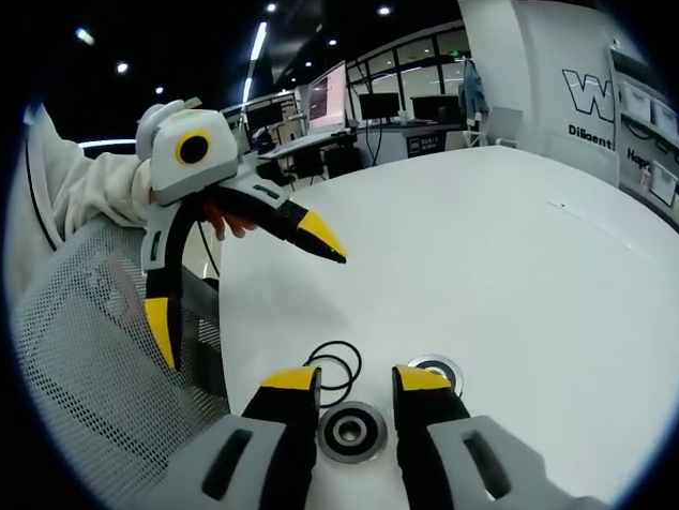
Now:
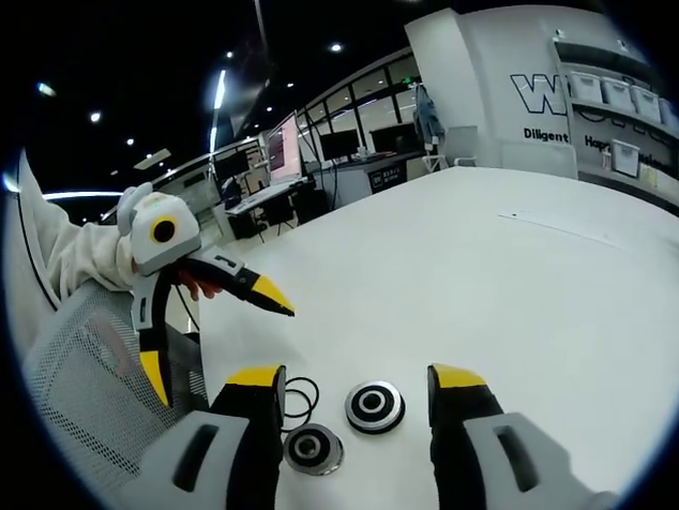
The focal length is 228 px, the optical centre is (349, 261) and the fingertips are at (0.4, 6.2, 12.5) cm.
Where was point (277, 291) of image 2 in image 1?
[328, 232]
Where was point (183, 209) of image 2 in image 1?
[221, 124]
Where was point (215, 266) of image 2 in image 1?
[253, 196]
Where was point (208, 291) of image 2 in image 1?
[238, 229]
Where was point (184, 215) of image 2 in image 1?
[221, 132]
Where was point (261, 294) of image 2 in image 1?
[309, 232]
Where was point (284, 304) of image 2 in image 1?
[335, 248]
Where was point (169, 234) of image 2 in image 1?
[200, 153]
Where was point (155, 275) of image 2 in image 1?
[176, 206]
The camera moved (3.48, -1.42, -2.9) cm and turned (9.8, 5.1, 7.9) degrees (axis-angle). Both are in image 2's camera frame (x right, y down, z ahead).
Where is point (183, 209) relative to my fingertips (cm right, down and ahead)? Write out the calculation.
In image 1: (221, 124)
Lens distortion: too large to triangulate
Estimated depth ≈ 16.4 cm
Right of the camera ≈ -15.2 cm
Down from the camera ≈ -4.8 cm
From the fingertips = (right, down, depth) - fingertips = (-15.2, -4.8, 16.4) - (0.4, 6.2, 12.5) = (-15.6, -11.0, 3.9) cm
Between the fingers? no
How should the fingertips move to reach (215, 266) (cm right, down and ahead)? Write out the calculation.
In image 1: (253, 196)
Lens distortion: too large to triangulate
Estimated depth ≈ 20.1 cm
Right of the camera ≈ -13.5 cm
Down from the camera ≈ 0.5 cm
From the fingertips = (right, down, depth) - fingertips = (-13.5, 0.5, 20.1) - (0.4, 6.2, 12.5) = (-13.9, -5.7, 7.6) cm
Between the fingers? no
